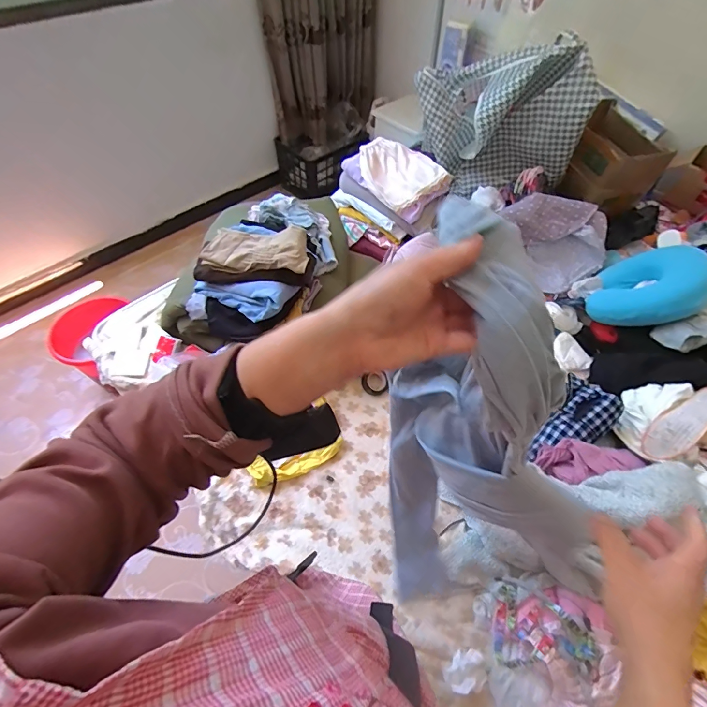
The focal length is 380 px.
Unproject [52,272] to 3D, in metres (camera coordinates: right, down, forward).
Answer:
(-1.288, -0.347, 1.639)

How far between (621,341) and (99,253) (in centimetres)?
201.9

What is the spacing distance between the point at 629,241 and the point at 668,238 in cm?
17.5

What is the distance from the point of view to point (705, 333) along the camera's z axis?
90.4 centimetres

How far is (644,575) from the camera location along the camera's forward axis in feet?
1.02

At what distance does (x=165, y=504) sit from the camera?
30.3 cm

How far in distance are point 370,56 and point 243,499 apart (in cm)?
222.3

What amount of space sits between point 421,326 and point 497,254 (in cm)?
8.0

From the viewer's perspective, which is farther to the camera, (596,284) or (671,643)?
(596,284)

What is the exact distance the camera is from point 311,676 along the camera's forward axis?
246 mm

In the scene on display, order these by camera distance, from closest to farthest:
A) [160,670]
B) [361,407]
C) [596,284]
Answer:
[160,670] < [361,407] < [596,284]

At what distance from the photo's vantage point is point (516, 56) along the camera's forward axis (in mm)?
1127

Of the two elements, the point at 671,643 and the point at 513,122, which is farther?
the point at 513,122

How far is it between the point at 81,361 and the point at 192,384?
4.075 feet

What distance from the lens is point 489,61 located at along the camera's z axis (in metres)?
1.17

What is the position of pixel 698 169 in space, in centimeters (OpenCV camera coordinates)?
(114.6, -61.3, 127.0)

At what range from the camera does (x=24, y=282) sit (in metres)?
1.60

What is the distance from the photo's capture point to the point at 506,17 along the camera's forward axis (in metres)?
1.56

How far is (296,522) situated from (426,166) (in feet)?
3.54

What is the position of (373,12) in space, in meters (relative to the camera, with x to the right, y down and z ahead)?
(0.095, -1.648, 1.850)

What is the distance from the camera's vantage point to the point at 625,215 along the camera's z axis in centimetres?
126.1

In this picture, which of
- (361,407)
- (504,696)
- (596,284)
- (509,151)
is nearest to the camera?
(504,696)

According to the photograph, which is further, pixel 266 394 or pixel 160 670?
pixel 266 394
